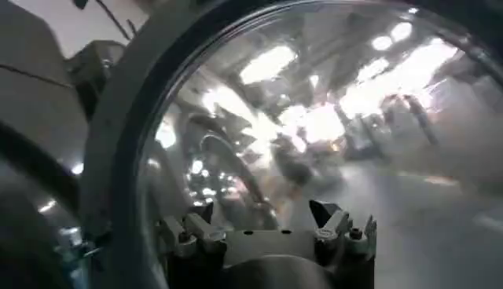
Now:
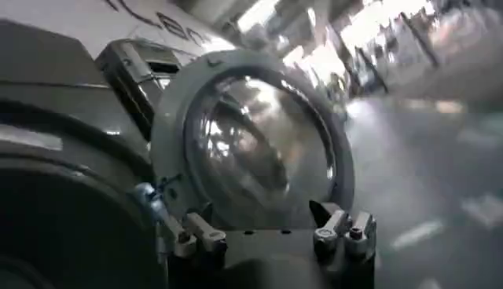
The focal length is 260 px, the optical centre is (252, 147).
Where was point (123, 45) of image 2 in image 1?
[109, 48]
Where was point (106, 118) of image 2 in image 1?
[44, 118]
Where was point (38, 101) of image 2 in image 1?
out of view
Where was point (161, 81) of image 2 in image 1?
hidden
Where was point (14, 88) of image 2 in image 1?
out of view
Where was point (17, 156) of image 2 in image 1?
out of view
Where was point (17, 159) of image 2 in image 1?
out of view
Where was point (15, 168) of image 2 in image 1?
out of view
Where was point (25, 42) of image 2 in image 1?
out of view
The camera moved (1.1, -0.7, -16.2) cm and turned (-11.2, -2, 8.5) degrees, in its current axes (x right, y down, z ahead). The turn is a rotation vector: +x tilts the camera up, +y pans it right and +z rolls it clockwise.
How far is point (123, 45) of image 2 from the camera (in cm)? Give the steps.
In image 1: (109, 48)
Lens distortion: small
Without the rotation = (109, 48) rotated by (11.2, 2, -8.5) degrees = (90, 12)
Parallax in x = 90 - 123 = -33 px
Pixels from centre = 90 - 252 = -162 px
Depth = (focal length * move right - pixels from centre * move ahead) / parallax = (260 * 1.1 - (-162) * (-16.2)) / (-33) = (286 - 2624.4) / (-33) = -2338.4 / (-33) = 70.9 cm
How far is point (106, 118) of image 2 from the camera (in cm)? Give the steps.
In image 1: (44, 118)
Lens distortion: small
Without the rotation = (44, 118) rotated by (11.2, 2, -8.5) degrees = (47, 98)
Parallax in x = 47 - 106 = -59 px
Pixels from centre = 47 - 252 = -205 px
Depth = (focal length * move right - pixels from centre * move ahead) / parallax = (260 * 1.1 - (-205) * (-16.2)) / (-59) = (286 - 3321) / (-59) = -3035 / (-59) = 51.4 cm
